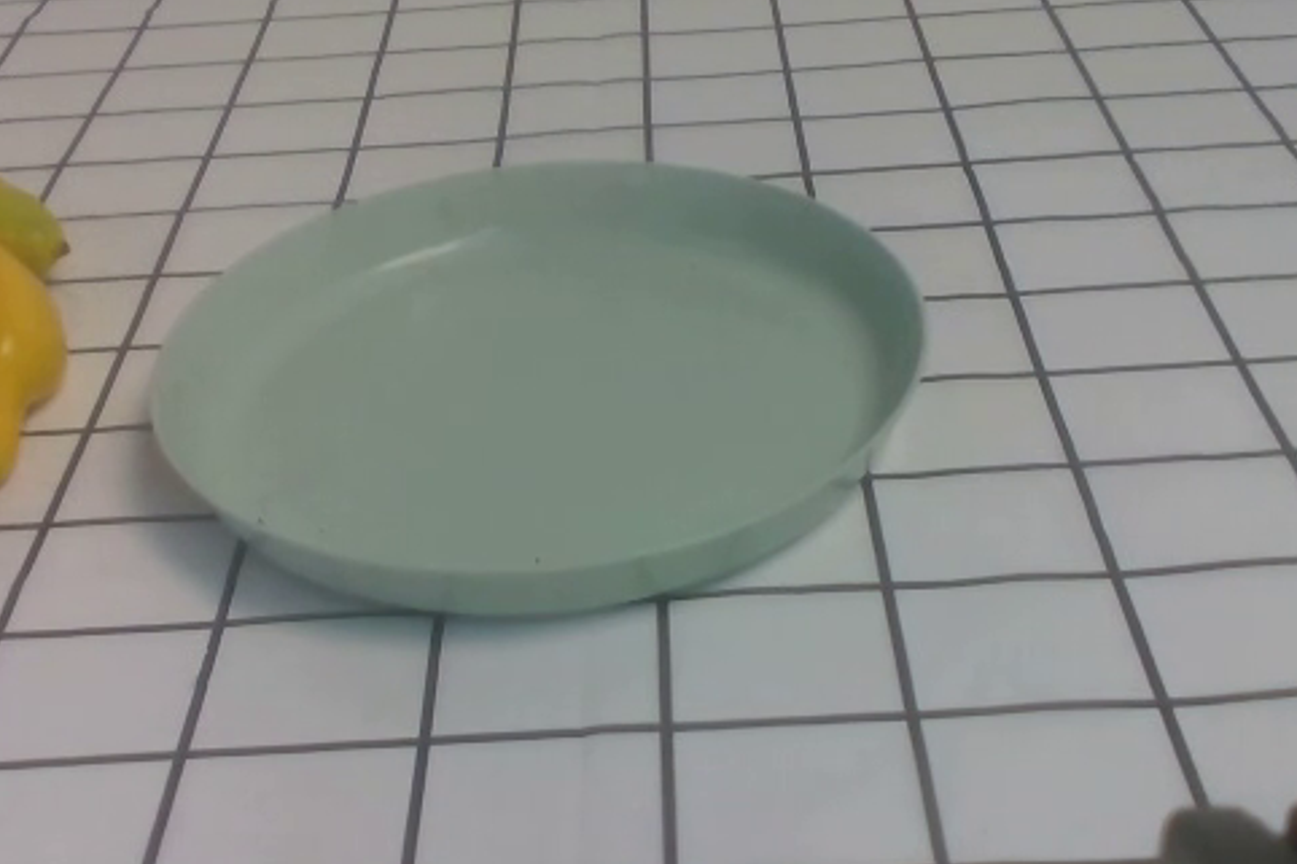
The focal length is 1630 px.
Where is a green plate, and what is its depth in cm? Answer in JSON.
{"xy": [566, 383], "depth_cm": 41.3}
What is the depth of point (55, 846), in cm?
30.5
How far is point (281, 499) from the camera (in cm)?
38.1
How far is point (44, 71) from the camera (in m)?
0.606
